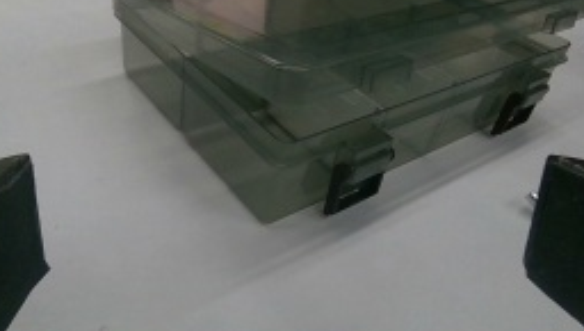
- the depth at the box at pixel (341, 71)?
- About 0.174 metres
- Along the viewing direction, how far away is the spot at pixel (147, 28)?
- About 0.213 metres
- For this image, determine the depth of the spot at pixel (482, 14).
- About 0.221 metres
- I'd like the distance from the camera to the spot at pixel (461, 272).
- About 0.195 metres
